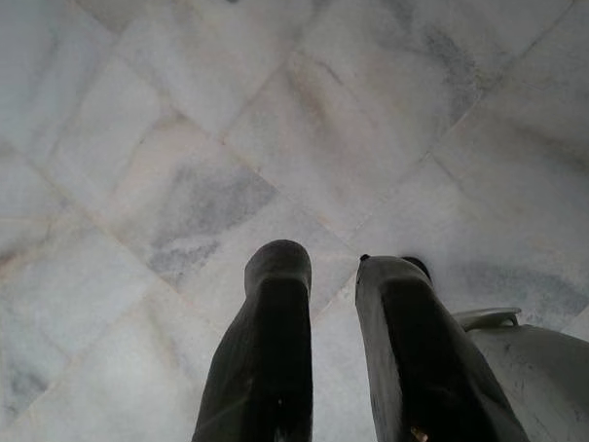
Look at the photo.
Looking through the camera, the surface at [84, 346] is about 28.5 inches away.
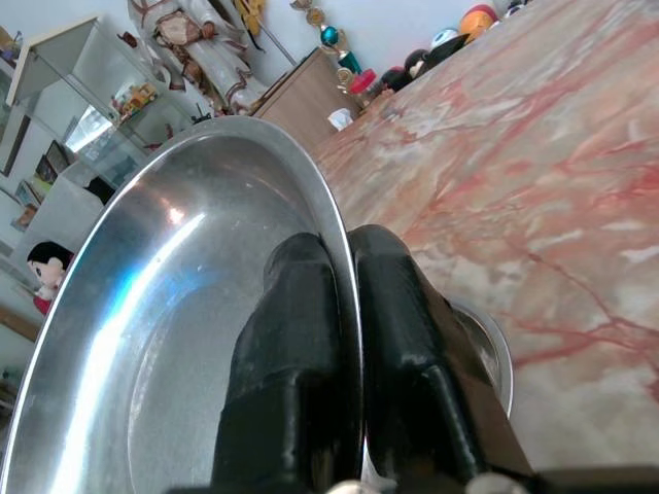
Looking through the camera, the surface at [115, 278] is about 7.7 inches away.
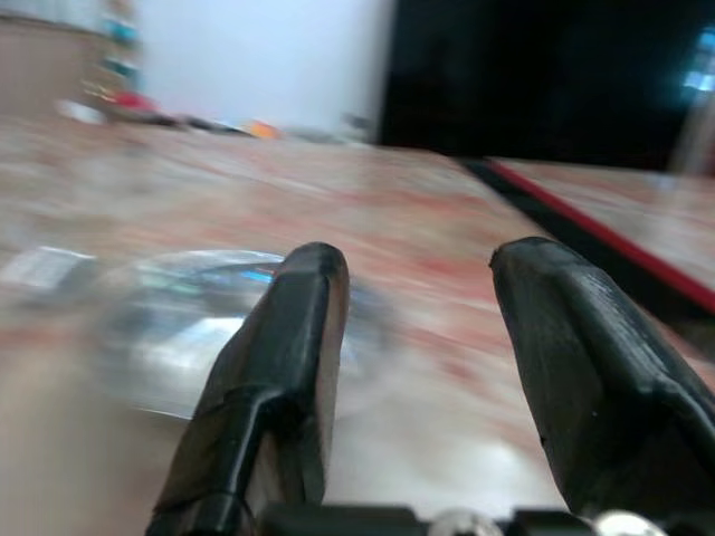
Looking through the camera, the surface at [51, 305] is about 10.0 inches away.
